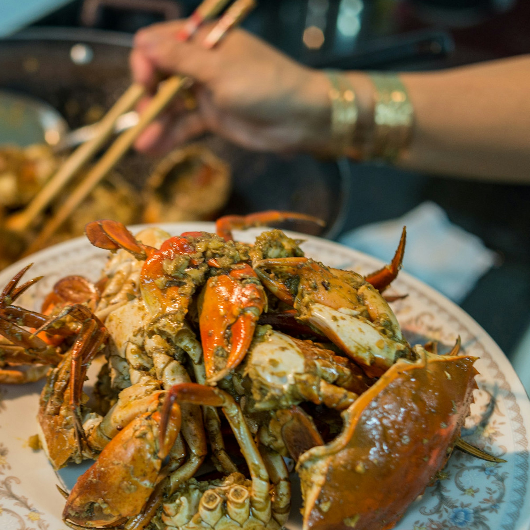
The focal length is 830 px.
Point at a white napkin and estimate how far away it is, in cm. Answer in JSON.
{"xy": [428, 249], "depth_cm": 55.9}
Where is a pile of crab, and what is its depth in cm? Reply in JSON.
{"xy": [240, 369], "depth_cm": 33.0}
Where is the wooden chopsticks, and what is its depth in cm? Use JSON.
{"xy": [144, 123], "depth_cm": 52.8}
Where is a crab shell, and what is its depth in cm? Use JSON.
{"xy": [386, 451], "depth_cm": 31.7}
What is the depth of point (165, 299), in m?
0.341
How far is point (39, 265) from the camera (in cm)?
40.7
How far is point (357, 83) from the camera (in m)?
0.526
